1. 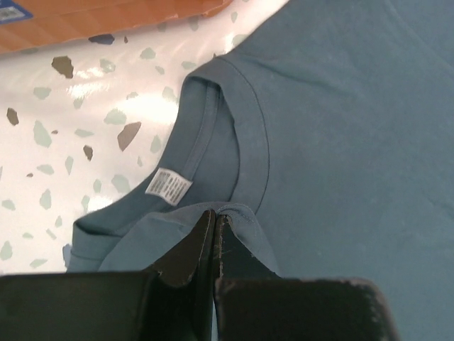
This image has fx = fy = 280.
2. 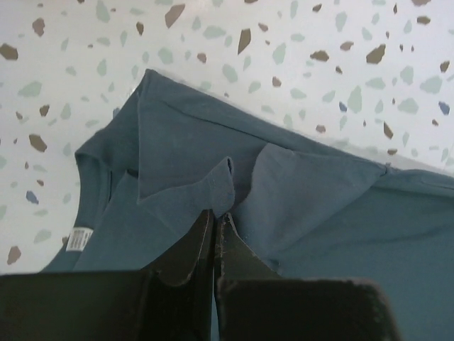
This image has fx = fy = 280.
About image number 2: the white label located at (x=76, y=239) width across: 0.02 meters
